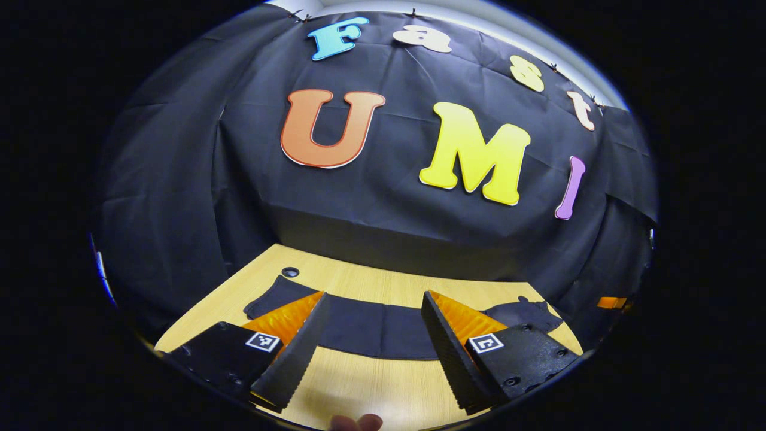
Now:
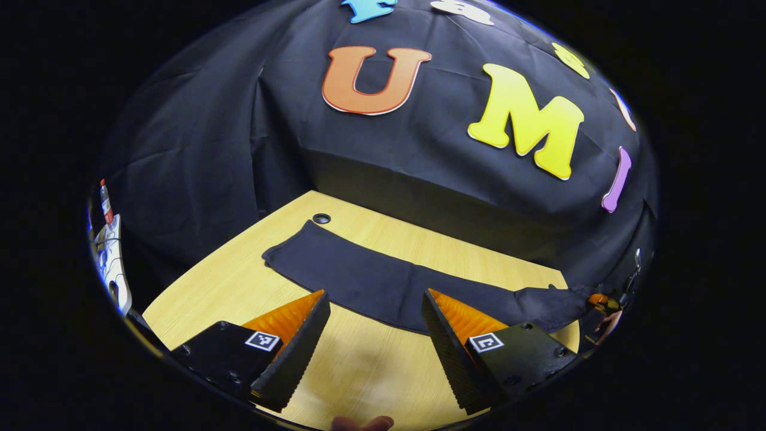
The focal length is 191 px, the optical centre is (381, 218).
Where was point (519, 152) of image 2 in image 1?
[468, 189]
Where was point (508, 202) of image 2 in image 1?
[462, 236]
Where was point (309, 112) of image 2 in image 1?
[269, 164]
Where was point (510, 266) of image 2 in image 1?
[475, 289]
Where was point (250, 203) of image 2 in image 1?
[217, 256]
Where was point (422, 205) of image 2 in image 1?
[383, 249]
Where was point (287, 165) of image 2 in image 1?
[249, 217]
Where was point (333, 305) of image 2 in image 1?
[323, 352]
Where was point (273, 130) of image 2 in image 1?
[234, 180]
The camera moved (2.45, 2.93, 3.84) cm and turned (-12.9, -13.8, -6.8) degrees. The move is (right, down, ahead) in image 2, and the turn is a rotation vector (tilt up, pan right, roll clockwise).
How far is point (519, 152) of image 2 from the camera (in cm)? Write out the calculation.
Match in image 1: (468, 189)
Lens distortion: too large to triangulate
Depth by eye ≈ 34.4 cm
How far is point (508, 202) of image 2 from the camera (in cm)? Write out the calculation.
Match in image 1: (462, 236)
Lens distortion: too large to triangulate
Depth by eye ≈ 42.1 cm
